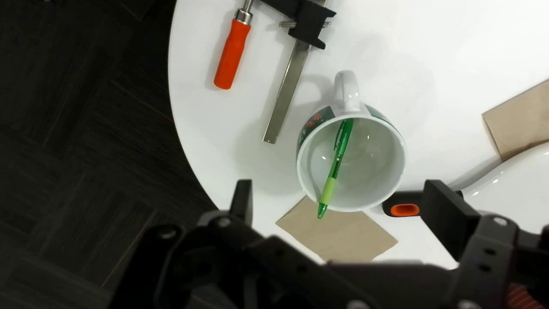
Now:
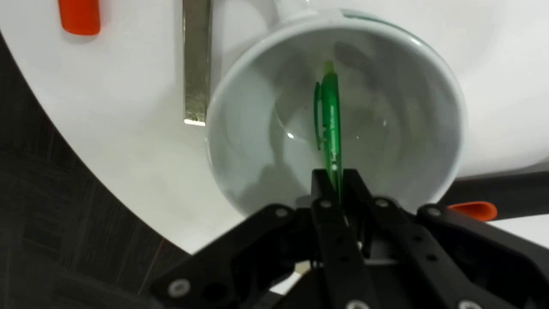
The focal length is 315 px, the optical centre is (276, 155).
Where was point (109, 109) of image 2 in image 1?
[217, 126]
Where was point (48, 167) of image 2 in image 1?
[44, 152]
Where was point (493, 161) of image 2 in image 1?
[420, 182]
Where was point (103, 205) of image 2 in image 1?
[90, 195]
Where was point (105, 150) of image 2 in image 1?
[205, 149]
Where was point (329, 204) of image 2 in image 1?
on the gripper
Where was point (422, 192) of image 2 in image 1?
[385, 189]
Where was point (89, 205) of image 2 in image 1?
[76, 193]
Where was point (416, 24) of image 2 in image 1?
[390, 109]
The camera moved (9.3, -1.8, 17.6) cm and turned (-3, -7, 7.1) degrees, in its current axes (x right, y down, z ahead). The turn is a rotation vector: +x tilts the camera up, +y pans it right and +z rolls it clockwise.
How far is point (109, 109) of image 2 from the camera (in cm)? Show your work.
Match in image 1: (217, 126)
Lens distortion: small
Corrected for the turn = (217, 126) rotated by (3, 7, -7.1) degrees = (252, 115)
Shift in x = 252 − 109 = 143 px
Pixels from centre = 252 − 276 = -24 px
Depth = (focal length × move right − pixels from centre × move ahead) / shift = (315 × 9.3 − (-24) × 17.6) / 143 = (2929.5 − (-422.4)) / 143 = 3351.9 / 143 = 23.4 cm
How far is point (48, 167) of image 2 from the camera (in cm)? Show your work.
Match in image 1: (44, 152)
Lens distortion: small
Corrected for the turn = (44, 152) rotated by (3, 7, -7.1) degrees = (99, 161)
Shift in x = 99 − 48 = 51 px
Pixels from centre = 99 − 276 = -177 px
Depth = (focal length × move right − pixels from centre × move ahead) / shift = (315 × 9.3 − (-177) × 17.6) / 51 = (2929.5 − (-3115.2)) / 51 = 6044.7 / 51 = 118.5 cm
